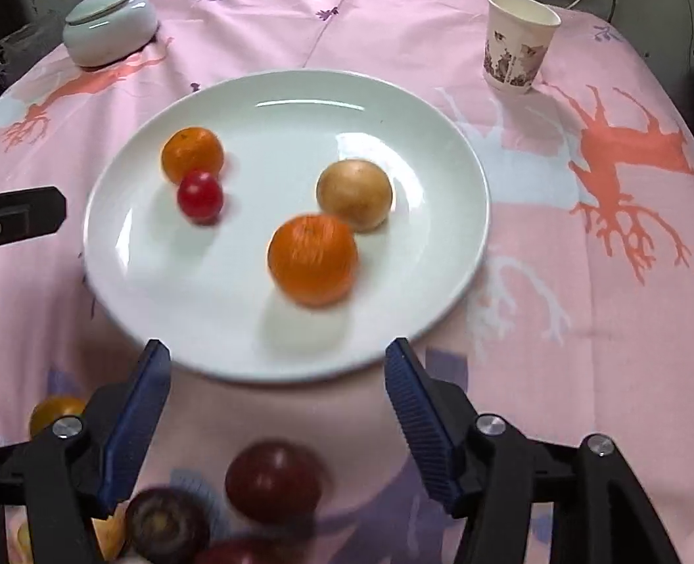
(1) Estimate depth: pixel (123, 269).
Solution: 8.6 inches
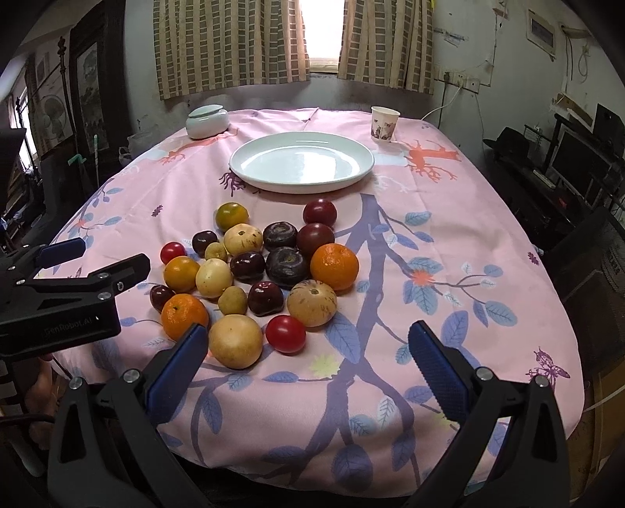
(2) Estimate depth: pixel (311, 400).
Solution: 5.6 inches
